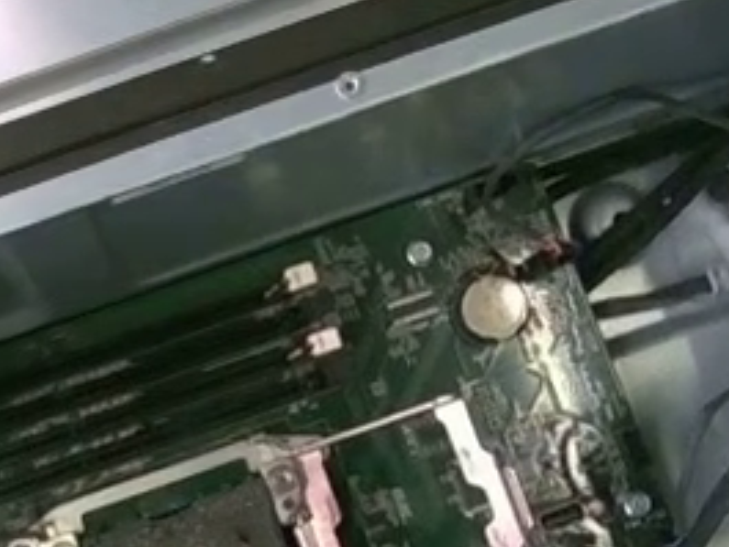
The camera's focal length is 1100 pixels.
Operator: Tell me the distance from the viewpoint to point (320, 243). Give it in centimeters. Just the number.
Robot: 34.5
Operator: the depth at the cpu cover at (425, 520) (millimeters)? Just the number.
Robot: 334
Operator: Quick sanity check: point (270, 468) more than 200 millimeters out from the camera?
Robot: yes
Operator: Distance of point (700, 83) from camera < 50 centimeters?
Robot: yes
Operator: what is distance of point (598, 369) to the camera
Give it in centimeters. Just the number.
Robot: 35.2
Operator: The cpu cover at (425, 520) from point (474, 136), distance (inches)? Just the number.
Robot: 4.5
